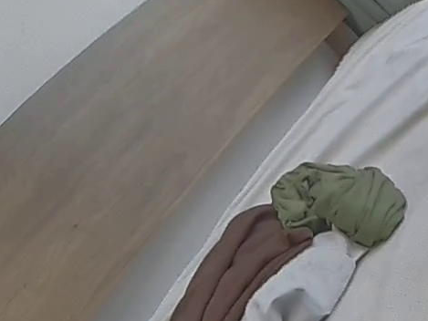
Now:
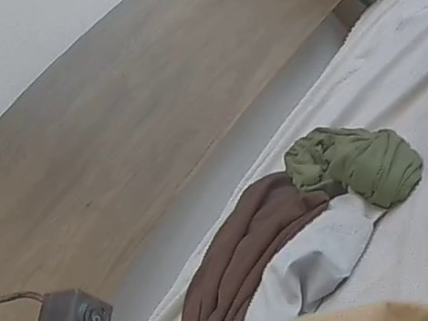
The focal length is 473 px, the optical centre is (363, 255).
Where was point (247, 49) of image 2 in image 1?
[239, 76]
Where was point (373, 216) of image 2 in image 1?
[356, 255]
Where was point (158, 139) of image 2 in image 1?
[147, 163]
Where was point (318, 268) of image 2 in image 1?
[300, 305]
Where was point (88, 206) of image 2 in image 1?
[76, 227]
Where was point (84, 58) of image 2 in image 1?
[77, 79]
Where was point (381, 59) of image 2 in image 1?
[370, 92]
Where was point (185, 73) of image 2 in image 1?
[177, 97]
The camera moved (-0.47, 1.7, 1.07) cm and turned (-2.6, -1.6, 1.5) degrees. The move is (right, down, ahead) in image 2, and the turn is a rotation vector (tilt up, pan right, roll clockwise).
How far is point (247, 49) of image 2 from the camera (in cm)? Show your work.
Match in image 1: (239, 76)
Lens distortion: too large to triangulate
Depth ≈ 109.5 cm
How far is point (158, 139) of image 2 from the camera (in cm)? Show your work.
Match in image 1: (147, 163)
Lens distortion: too large to triangulate
Depth ≈ 95.3 cm
